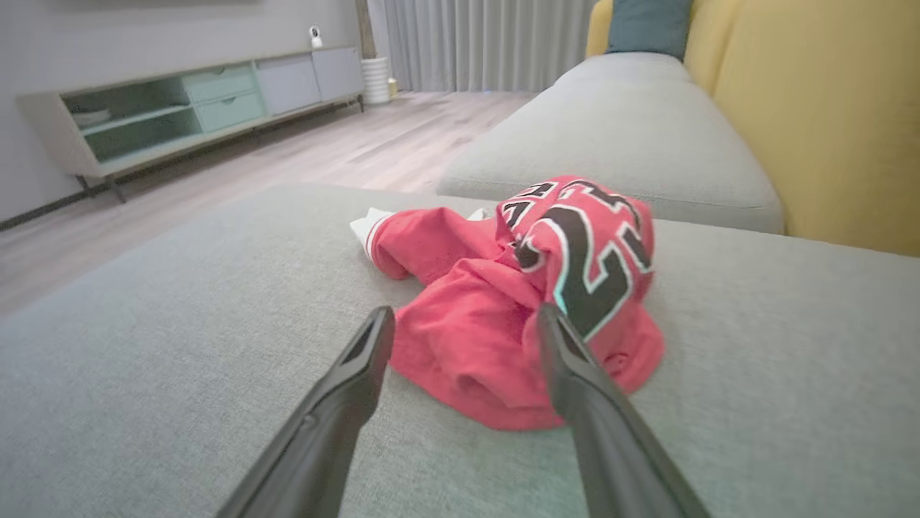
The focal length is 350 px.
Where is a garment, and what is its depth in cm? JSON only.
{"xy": [560, 250], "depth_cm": 14.7}
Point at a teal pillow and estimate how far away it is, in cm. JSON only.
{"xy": [650, 24], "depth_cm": 204.1}
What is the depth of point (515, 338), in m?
0.17
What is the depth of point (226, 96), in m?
1.96
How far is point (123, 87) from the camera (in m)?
1.69
